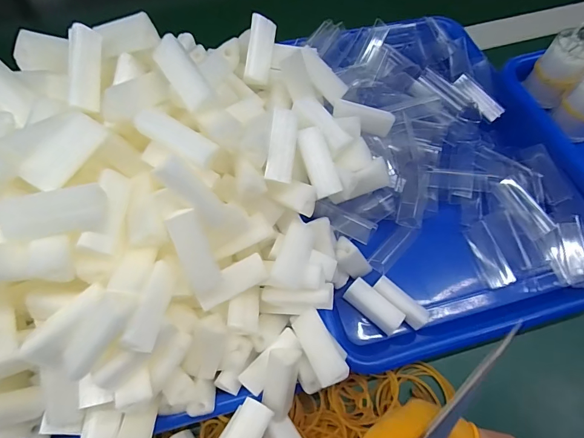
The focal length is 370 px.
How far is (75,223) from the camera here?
182 mm

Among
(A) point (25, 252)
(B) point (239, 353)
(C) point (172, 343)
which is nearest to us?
(A) point (25, 252)

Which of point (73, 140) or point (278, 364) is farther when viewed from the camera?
point (278, 364)

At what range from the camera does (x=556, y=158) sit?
1.082 feet

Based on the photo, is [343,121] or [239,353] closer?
[239,353]

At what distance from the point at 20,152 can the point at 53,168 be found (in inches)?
0.70

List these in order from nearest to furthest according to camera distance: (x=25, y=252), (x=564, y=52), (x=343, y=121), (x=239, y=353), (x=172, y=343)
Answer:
(x=25, y=252) → (x=172, y=343) → (x=239, y=353) → (x=343, y=121) → (x=564, y=52)

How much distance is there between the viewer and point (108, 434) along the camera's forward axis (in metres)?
0.208

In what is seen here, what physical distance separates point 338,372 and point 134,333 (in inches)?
4.63

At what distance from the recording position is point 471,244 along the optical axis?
322 millimetres

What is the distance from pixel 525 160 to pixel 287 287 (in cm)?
25.9

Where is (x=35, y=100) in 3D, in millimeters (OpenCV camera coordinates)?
(-153, -71, 219)

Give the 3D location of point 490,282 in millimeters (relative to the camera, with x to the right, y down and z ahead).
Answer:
(165, 53, 307)

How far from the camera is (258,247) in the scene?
0.261m

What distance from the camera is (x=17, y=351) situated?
0.179 meters

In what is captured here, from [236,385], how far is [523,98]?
36.1 cm

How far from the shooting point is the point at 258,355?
0.239 m

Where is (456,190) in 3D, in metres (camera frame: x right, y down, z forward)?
(0.146, -0.025, 0.328)

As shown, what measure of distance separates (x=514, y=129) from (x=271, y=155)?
0.851ft

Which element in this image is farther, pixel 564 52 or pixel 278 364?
pixel 564 52

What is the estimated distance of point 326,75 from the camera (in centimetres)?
27.9

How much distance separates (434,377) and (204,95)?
0.253 meters

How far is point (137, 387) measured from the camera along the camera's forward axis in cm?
19.8
